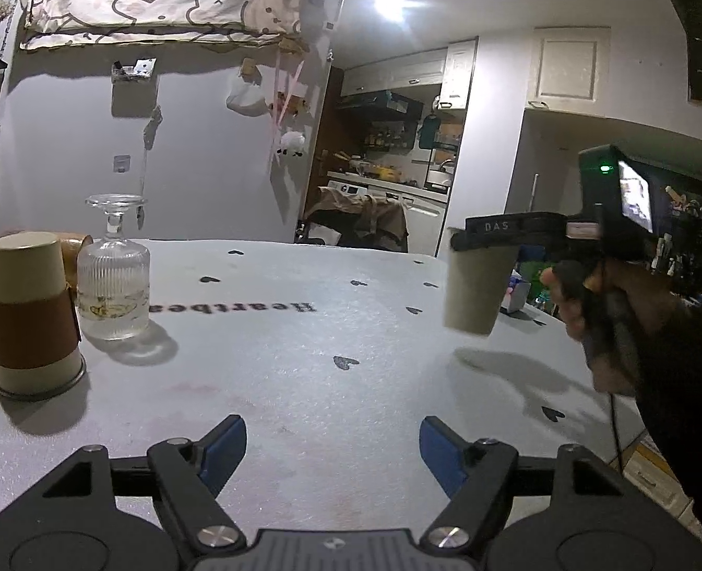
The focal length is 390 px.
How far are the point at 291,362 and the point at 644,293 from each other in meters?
0.285

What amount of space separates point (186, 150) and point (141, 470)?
127.9 centimetres

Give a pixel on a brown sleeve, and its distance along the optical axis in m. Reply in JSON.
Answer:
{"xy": [33, 317], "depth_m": 0.191}

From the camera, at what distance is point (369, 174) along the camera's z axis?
10.188 feet

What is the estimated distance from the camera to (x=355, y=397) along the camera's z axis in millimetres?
293

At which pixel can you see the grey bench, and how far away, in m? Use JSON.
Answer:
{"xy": [282, 359], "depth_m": 0.331}

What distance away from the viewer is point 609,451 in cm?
26.9

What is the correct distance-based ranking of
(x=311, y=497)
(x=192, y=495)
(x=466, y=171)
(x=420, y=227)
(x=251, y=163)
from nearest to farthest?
(x=192, y=495)
(x=311, y=497)
(x=251, y=163)
(x=466, y=171)
(x=420, y=227)

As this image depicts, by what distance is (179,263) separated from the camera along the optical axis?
1.782ft

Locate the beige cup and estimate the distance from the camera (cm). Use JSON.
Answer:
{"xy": [478, 291], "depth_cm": 34.9}

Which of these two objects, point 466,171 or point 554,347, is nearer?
point 554,347

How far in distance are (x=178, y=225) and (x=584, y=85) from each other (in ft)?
5.956

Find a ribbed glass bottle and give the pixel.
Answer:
[114,286]

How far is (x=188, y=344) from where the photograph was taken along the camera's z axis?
0.319 meters

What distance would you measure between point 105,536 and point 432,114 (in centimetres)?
326.5

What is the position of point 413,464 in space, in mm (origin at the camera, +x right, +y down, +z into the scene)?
(41, 113, 228)

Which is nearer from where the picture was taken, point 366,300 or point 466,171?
point 366,300

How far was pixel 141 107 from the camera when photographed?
1023 mm

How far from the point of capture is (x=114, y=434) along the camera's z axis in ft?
0.624

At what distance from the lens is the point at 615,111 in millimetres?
1270

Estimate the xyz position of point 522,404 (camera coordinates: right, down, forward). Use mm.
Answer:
(164, 108, 331)
